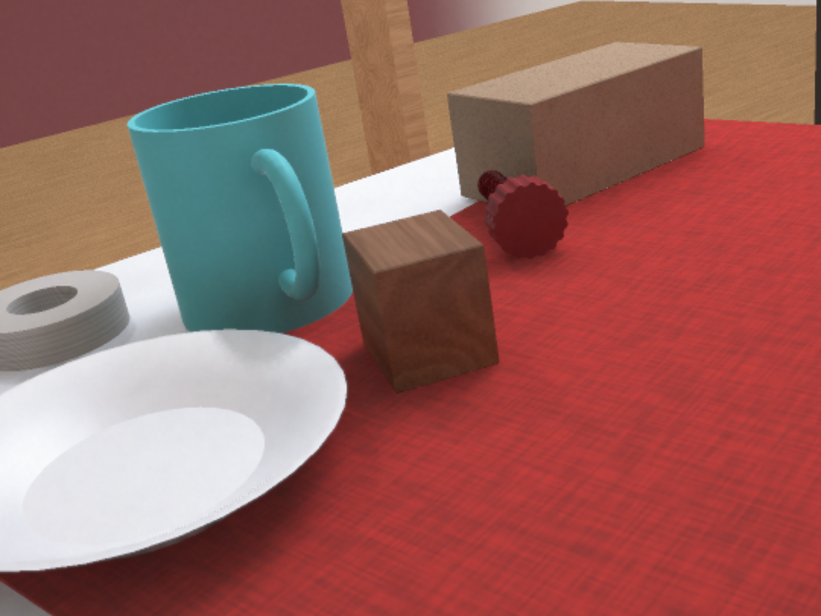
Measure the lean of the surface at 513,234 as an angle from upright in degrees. roughly 0 degrees
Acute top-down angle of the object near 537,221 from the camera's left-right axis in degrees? roughly 78 degrees
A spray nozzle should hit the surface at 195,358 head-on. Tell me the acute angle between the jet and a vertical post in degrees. roughly 31 degrees
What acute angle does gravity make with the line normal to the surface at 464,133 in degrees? roughly 90 degrees
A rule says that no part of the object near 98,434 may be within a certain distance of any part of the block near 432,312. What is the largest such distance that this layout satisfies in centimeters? roughly 2.0 cm
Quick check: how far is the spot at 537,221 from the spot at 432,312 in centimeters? roughly 12.3 cm
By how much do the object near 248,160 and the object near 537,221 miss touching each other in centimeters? roughly 6.9 cm
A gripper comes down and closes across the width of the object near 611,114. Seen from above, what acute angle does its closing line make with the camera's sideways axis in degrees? roughly 57 degrees
